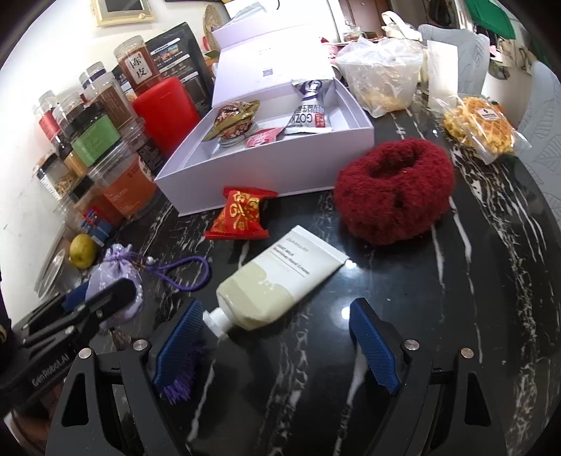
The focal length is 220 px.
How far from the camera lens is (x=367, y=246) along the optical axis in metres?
0.149

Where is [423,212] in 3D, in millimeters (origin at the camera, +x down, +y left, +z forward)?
(-18, -95, 115)

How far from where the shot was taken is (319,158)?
17.0 cm

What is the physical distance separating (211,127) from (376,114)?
0.869 ft

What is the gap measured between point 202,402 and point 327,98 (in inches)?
16.39

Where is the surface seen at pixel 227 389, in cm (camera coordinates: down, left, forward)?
(9.9, 3.2, 11.6)

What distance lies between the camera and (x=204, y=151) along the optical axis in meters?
0.299

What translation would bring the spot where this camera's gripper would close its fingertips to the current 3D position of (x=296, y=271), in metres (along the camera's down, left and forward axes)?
(-0.016, -0.013, 0.011)

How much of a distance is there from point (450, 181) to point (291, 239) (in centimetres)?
12.9

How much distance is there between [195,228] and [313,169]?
13.6cm

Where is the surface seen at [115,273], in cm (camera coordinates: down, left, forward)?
(2.6, 12.6, 13.5)

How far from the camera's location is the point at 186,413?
4.27 inches

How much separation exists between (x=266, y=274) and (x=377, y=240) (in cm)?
8.0

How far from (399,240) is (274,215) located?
0.362 feet

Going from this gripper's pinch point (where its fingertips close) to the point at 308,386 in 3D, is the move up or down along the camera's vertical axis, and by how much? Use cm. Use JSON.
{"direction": "down", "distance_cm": 5.0}

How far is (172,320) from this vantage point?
0.285 feet

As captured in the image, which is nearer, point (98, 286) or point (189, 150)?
point (98, 286)

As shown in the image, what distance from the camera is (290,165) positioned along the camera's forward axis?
0.589 ft

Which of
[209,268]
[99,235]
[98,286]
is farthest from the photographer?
[99,235]

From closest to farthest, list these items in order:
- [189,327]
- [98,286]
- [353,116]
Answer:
[189,327], [98,286], [353,116]

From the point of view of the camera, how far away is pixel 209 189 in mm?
208

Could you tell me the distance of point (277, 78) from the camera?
294 mm

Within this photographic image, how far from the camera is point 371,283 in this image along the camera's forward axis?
0.132 meters

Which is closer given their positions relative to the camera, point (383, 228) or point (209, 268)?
point (383, 228)

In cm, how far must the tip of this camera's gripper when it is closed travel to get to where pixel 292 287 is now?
1.2

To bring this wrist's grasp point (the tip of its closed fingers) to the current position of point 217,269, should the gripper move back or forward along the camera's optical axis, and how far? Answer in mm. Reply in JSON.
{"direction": "forward", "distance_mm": 50}
